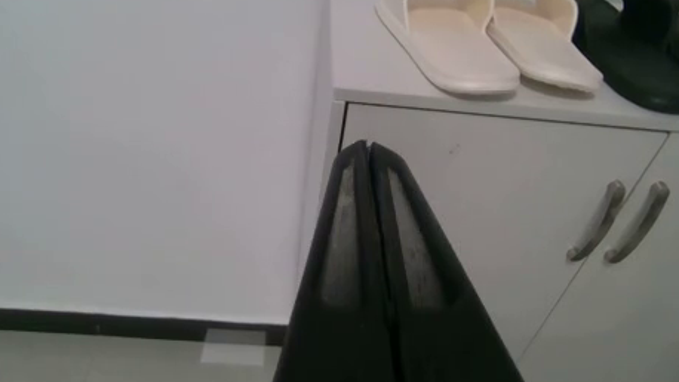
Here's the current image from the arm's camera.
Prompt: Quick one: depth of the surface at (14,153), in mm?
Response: 737 millimetres

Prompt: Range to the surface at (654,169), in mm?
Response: 434 millimetres

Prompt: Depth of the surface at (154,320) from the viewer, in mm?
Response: 996 millimetres

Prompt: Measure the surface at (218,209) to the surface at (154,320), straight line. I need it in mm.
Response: 338 millimetres

